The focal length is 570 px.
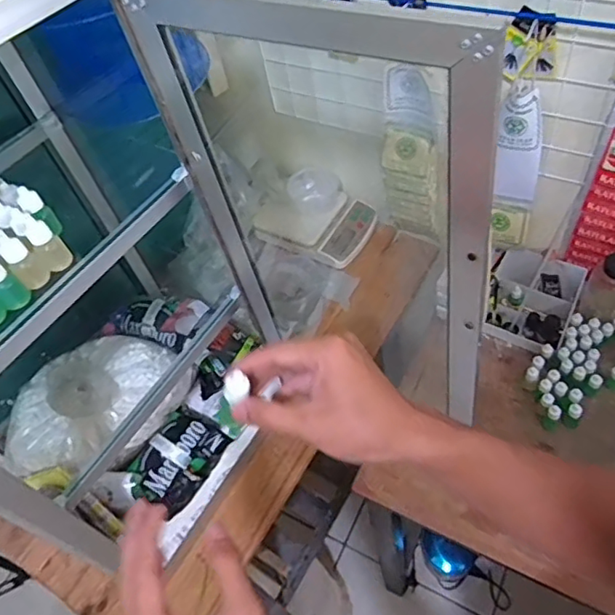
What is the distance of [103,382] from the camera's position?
31.67 inches

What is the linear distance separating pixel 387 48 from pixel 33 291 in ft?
1.219

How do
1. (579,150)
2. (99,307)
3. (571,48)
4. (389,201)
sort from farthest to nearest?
(99,307), (389,201), (579,150), (571,48)

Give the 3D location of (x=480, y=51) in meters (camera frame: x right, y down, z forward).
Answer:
(0.099, -0.145, 0.300)

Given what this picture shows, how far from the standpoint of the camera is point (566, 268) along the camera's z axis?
3.136 ft

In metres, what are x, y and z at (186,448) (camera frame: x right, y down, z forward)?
(-0.159, 0.184, 0.806)

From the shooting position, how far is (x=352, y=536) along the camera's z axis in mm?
1548

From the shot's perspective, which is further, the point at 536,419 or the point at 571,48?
the point at 536,419

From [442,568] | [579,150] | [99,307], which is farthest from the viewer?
[442,568]

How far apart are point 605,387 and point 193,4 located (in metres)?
0.848

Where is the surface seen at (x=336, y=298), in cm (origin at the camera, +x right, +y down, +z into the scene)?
(5.4, -2.0, 99.2)

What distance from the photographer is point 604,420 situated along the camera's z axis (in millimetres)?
900

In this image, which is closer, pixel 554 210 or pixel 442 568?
pixel 554 210

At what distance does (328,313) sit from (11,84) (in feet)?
1.863

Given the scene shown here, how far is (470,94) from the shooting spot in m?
0.325

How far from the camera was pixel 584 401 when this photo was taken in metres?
0.911

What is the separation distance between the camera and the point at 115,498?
766 millimetres

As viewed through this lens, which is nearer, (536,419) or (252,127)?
(536,419)

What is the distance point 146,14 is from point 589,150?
63.9cm

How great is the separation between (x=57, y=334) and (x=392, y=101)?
81.1cm

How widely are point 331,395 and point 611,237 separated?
25.63 inches

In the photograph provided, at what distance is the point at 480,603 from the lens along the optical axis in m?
1.430

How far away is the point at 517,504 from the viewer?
1.425 ft
